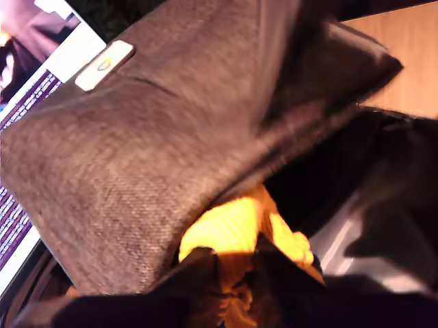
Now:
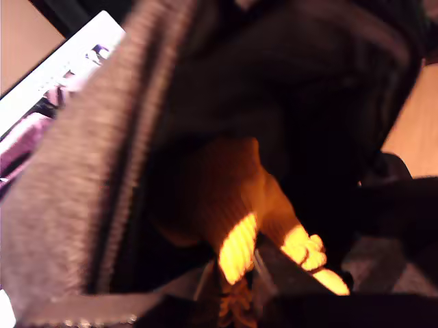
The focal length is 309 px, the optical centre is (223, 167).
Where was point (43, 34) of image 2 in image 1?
out of view
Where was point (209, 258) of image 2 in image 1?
on the gripper
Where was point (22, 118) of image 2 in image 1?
out of view
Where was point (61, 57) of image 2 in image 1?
out of view
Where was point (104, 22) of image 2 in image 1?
out of view
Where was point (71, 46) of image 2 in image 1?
out of view
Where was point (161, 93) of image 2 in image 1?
moved
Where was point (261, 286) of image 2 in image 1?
on the gripper
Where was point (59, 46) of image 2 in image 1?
out of view
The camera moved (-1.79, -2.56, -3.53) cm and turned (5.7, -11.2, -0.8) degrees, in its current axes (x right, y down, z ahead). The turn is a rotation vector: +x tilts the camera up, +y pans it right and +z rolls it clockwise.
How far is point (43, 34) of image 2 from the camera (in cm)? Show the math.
Same point in image 1: out of view, so can't triangulate
Depth by eye ≈ 54.3 cm
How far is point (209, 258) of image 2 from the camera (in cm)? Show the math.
Same point in image 1: it moves with the camera, so can't triangulate
Depth by eye ≈ 10.1 cm
